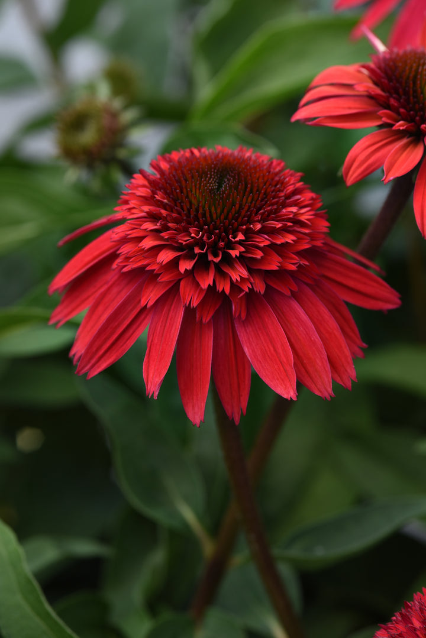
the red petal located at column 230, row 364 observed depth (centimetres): 21.5
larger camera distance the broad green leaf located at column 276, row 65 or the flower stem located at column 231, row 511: broad green leaf
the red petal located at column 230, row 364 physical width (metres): 0.008
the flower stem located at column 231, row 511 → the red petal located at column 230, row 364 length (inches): 2.7
